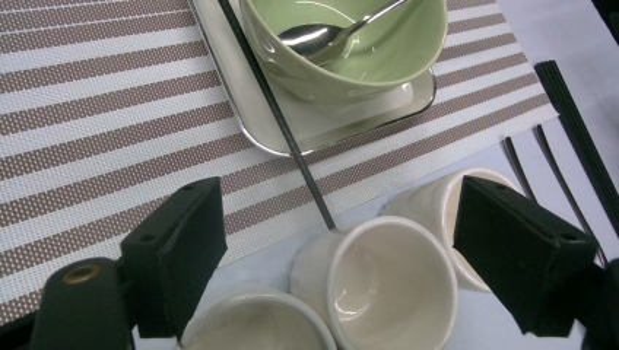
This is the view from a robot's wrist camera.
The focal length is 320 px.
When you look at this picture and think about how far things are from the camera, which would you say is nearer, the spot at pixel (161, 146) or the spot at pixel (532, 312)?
the spot at pixel (532, 312)
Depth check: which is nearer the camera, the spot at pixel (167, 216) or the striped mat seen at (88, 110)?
the spot at pixel (167, 216)
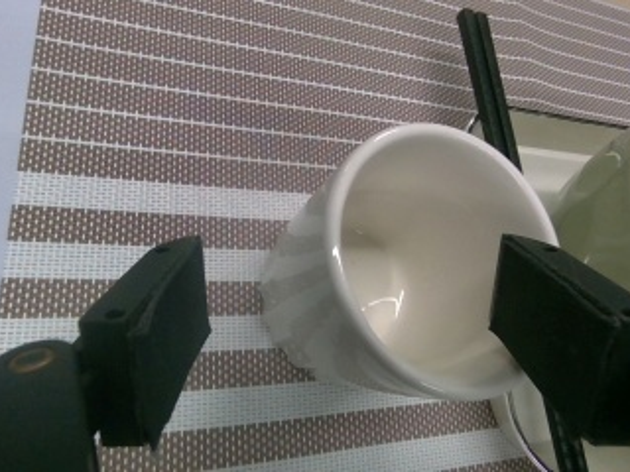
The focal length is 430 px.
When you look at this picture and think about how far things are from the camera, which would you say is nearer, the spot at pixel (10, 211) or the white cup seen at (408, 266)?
the spot at pixel (10, 211)
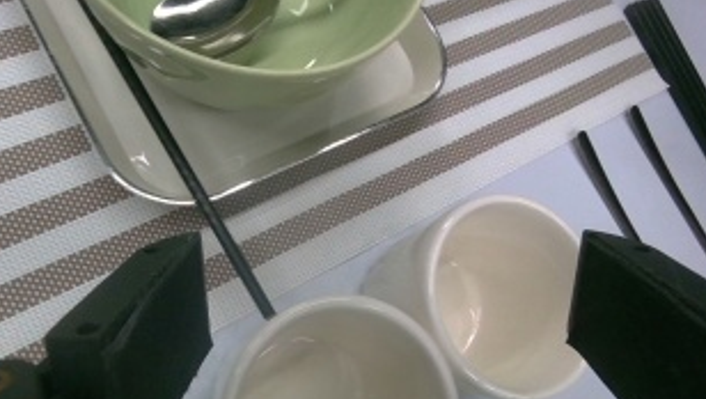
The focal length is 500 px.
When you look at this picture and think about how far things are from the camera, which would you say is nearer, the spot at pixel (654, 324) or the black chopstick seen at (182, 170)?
the spot at pixel (654, 324)
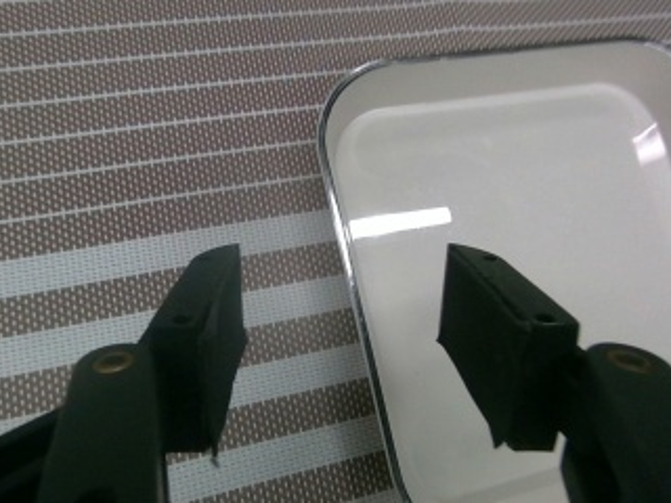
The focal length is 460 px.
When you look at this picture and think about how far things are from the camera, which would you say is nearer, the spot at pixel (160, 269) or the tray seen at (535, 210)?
the spot at pixel (160, 269)
